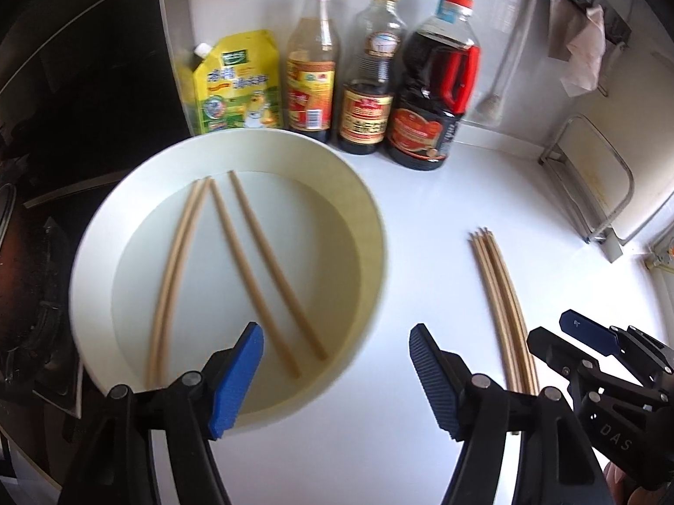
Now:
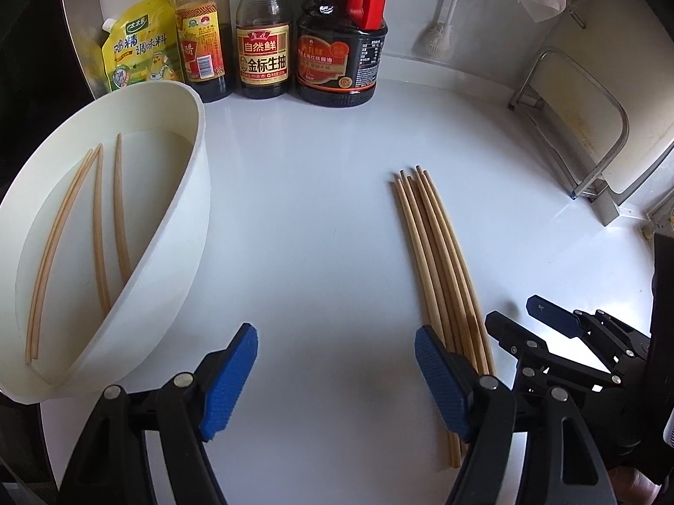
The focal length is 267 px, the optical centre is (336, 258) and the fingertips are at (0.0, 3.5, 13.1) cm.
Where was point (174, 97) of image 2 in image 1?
[308, 150]
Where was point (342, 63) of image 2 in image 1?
[433, 138]
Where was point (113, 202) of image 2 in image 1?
[253, 237]
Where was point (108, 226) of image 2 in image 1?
[255, 259]
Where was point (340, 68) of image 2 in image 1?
[431, 142]
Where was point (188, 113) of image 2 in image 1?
[325, 168]
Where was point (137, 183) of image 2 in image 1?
[278, 224]
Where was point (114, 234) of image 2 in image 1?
[266, 269]
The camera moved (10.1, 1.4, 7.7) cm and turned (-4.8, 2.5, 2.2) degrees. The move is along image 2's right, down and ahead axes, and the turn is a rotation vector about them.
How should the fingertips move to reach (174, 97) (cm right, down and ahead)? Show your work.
Same point in image 1: (308, 150)
Lens distortion: too large to triangulate
Depth by eye ≈ 16.6 cm
Right of the camera ≈ -13.8 cm
Down from the camera ≈ -13.8 cm
From the fingertips = (right, down, depth) - fingertips = (-13.8, -13.8, 16.6) - (0.0, 3.5, 13.1) = (-13.8, -17.3, 3.5) cm
Between the fingers? no
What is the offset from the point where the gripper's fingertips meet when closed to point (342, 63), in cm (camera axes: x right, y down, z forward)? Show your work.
Same point in image 1: (433, 138)
Lens distortion: too large to triangulate
Depth by eye ≈ 22.2 cm
Right of the camera ≈ 0.6 cm
Down from the camera ≈ -20.2 cm
From the fingertips = (right, down, depth) - fingertips = (0.6, -20.2, 22.2) - (0.0, 3.5, 13.1) = (0.6, -23.7, 9.1) cm
Between the fingers? no
